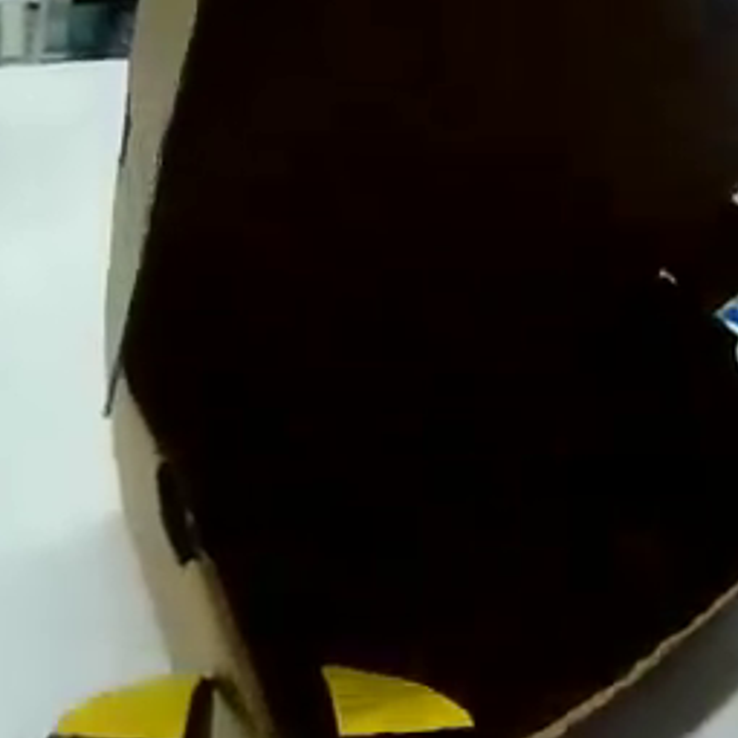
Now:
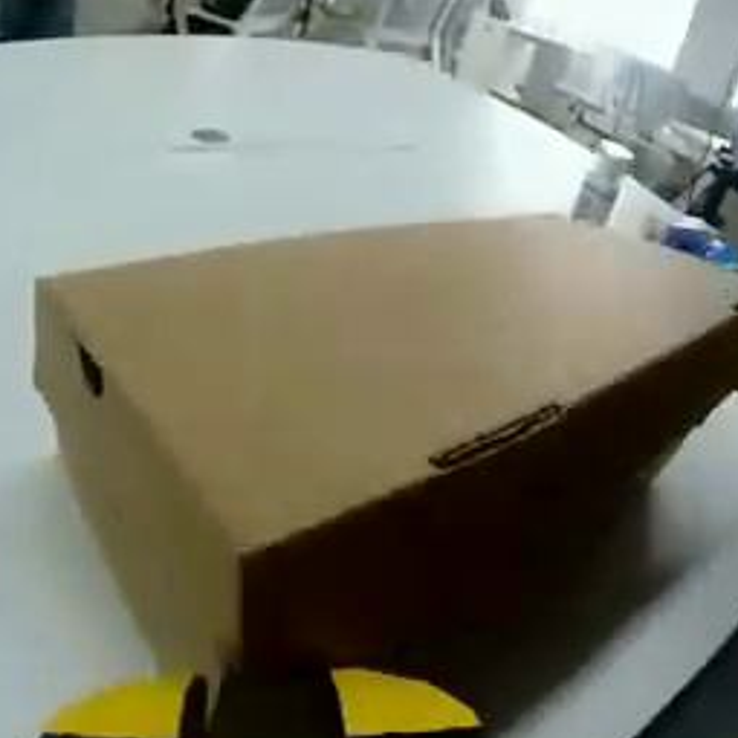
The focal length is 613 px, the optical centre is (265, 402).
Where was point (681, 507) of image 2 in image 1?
out of view
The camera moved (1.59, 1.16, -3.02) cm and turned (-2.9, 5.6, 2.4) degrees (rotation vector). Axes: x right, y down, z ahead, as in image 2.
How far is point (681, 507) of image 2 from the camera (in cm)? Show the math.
In image 1: out of view, so can't triangulate
Estimated depth ≈ 30.1 cm
